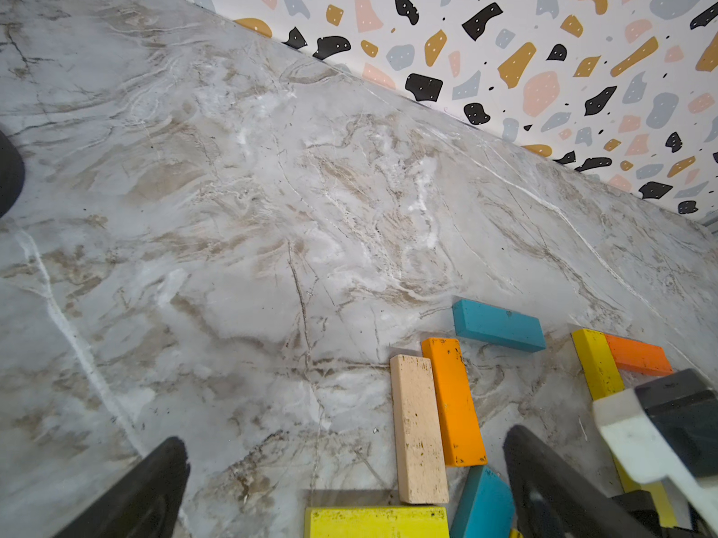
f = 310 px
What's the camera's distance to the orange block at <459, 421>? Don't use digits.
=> twenty-three centimetres
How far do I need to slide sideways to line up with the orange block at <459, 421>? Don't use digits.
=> nine centimetres to the right
